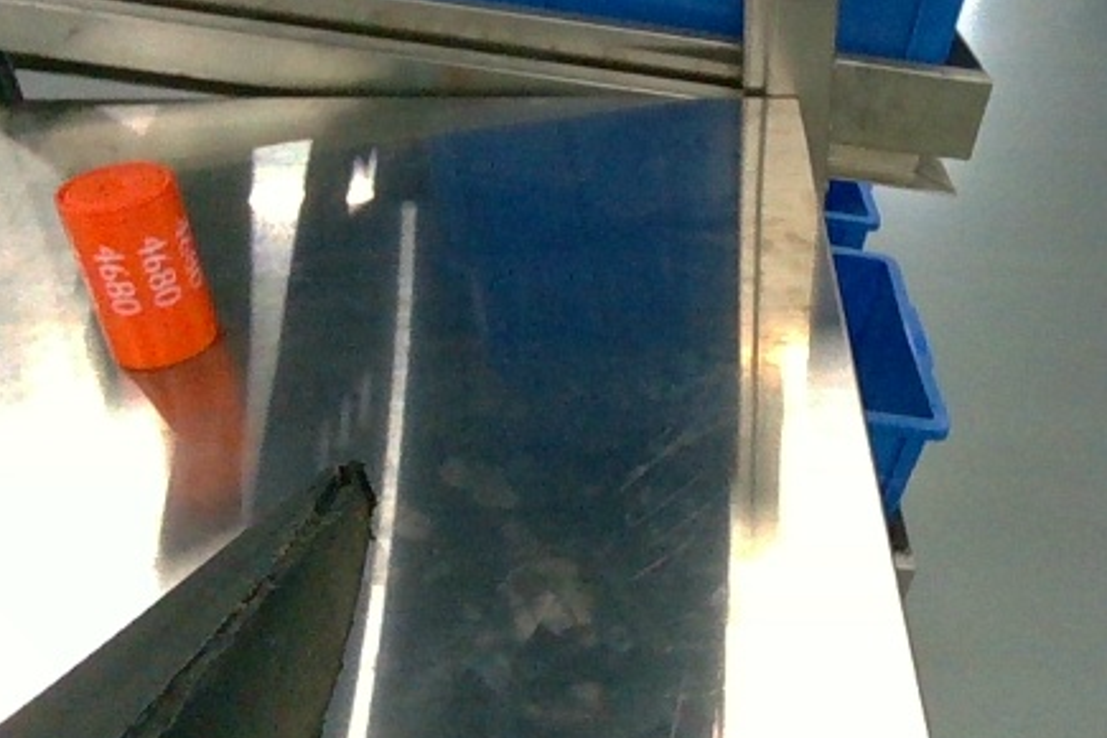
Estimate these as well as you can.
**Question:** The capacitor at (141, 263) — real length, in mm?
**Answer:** 93

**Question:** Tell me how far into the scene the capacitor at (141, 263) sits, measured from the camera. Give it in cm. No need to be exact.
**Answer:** 44

